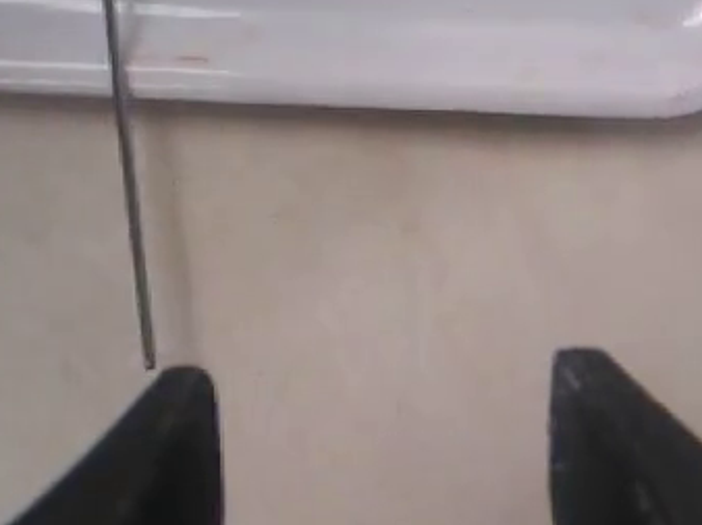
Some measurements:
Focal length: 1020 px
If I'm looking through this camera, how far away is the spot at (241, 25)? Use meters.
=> 0.204 meters.
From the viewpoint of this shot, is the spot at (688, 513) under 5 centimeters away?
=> No
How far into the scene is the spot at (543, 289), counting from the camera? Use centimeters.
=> 22.0 centimeters, roughly.
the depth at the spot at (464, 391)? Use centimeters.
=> Roughly 22.6 centimeters.
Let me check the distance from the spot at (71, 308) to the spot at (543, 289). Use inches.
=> They're about 4.0 inches apart.
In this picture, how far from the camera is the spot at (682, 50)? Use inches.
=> Maybe 8.0 inches.
